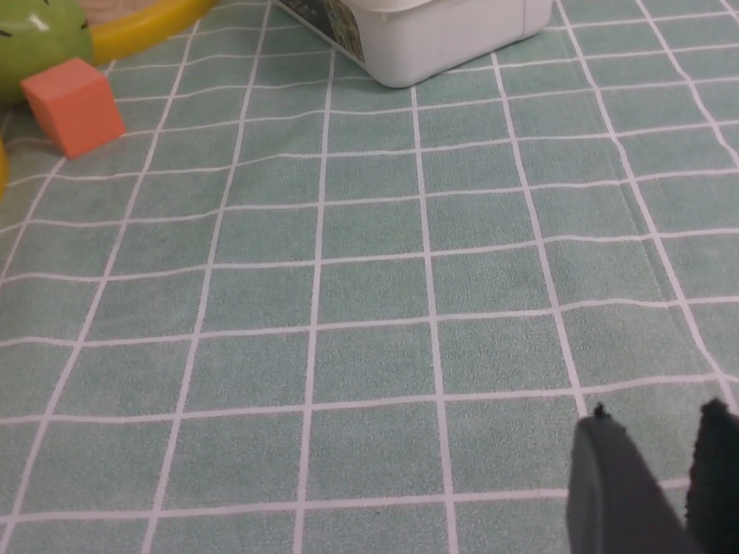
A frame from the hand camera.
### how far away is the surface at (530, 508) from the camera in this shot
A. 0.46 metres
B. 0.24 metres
B

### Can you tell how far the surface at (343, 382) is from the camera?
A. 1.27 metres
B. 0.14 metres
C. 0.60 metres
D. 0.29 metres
D

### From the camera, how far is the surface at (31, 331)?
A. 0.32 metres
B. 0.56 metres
A

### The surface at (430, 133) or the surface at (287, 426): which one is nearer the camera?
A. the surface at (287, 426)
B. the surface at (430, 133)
A

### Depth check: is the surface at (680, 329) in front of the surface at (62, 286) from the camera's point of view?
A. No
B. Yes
B

